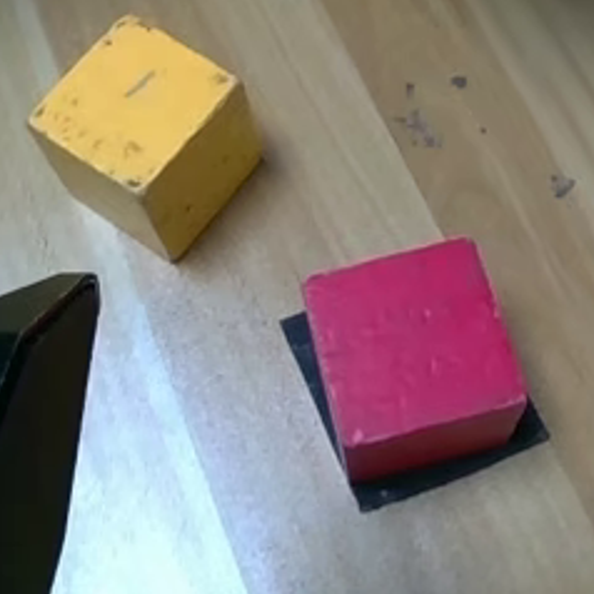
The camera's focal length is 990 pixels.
Compared to the yellow block located at (143, 128), which way vertically is the red block located at (420, 370) in the image, down or up?

Down

For the red block located at (420, 370), the stationary target, which direction must the yellow block located at (143, 128) be moved horizontally in the image?

Right

From what you can see, is the red block located at (420, 370) narrow enough to fit between fingers opened to 1.8 cm?

No

Is the yellow block located at (143, 128) too wide for gripper fingers that max out at 2 cm?

Yes

